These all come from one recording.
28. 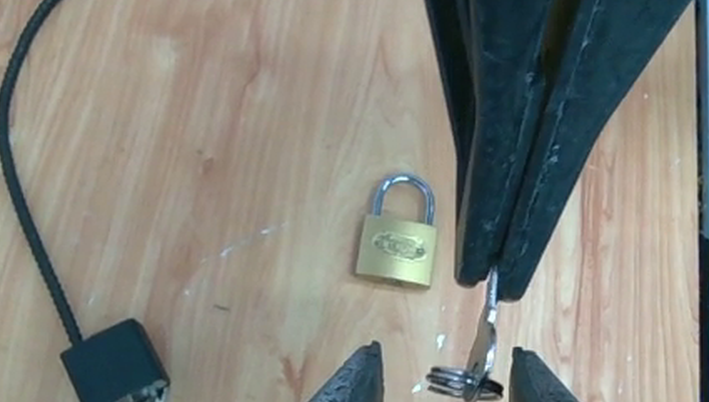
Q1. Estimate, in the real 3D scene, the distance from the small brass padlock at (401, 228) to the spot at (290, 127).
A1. Roughly 7.8 cm in a straight line.

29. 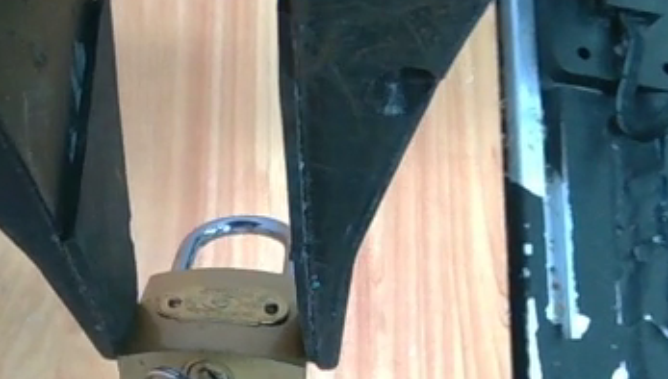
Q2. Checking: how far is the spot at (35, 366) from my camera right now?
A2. 26.2 cm or so.

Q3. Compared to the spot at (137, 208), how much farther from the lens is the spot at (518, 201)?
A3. The gap is 5.4 cm.

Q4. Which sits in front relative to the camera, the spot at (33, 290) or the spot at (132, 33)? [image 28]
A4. The spot at (33, 290) sits closer.

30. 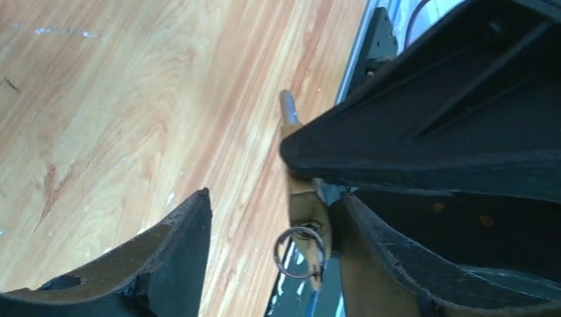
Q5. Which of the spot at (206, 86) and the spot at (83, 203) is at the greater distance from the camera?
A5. Probably the spot at (206, 86).

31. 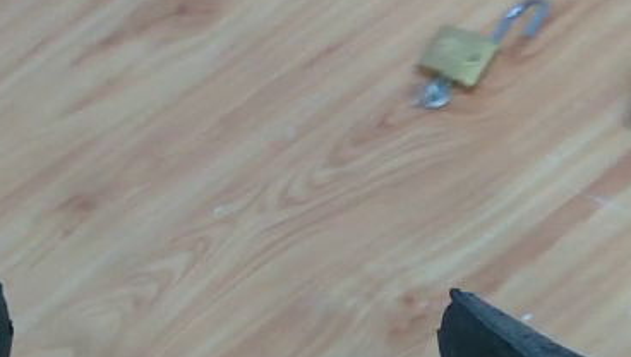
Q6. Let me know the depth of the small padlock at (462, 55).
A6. It's 44.5 cm away.

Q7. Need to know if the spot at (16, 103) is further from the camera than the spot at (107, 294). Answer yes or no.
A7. yes

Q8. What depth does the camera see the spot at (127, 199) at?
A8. It's 46.5 cm away.

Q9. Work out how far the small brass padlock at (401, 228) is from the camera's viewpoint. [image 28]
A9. I'd estimate 35.5 cm.

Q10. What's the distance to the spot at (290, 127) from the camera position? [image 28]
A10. Maybe 37.9 cm.

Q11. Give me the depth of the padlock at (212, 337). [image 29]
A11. That's 15.8 cm.

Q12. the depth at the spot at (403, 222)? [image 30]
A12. Roughly 14.9 cm from the viewpoint.

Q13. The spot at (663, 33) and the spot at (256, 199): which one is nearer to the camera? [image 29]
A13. The spot at (256, 199) is the nearer one.

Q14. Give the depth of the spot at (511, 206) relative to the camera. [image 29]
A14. Roughly 34.8 cm from the viewpoint.

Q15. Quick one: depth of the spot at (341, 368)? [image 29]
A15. The spot at (341, 368) sits about 29.6 cm away.

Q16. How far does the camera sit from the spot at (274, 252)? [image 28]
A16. I'd say 35.3 cm.

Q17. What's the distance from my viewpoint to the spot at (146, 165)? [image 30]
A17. About 23.3 cm.

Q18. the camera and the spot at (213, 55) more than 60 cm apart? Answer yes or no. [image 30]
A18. no

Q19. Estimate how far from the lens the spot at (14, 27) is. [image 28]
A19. About 38.7 cm.

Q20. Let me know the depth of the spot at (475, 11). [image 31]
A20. About 47.1 cm.

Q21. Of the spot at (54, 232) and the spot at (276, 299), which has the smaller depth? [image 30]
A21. Closer: the spot at (54, 232)

